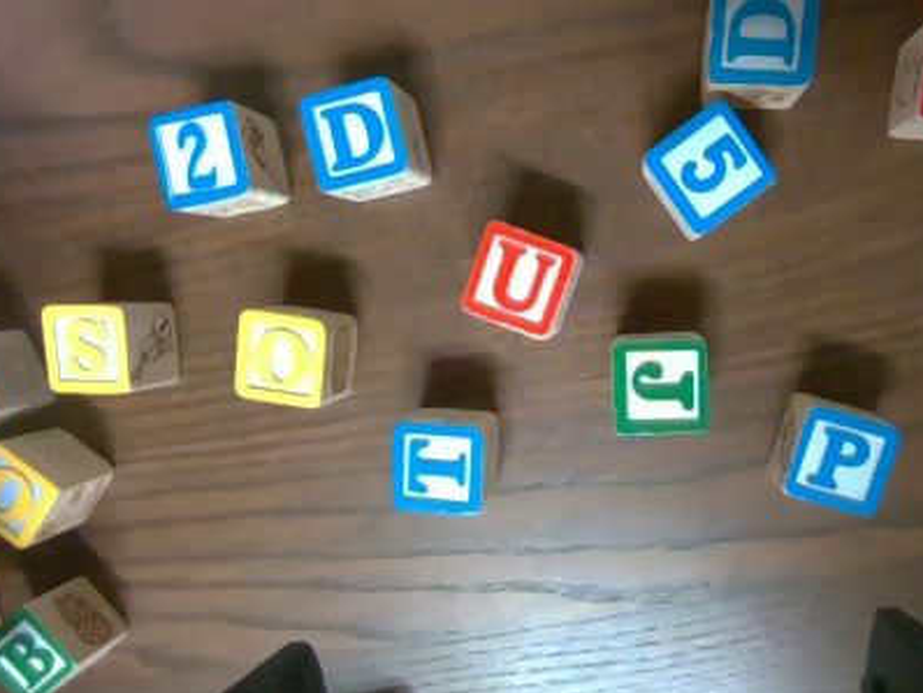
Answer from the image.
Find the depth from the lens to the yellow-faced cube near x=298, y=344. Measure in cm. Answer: I'd estimate 24.8 cm.
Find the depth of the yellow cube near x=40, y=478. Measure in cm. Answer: I'd estimate 26.5 cm.
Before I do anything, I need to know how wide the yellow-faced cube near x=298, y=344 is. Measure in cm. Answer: Looks like 3.8 cm.
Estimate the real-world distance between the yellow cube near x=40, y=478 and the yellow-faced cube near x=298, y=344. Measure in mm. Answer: approx 110 mm
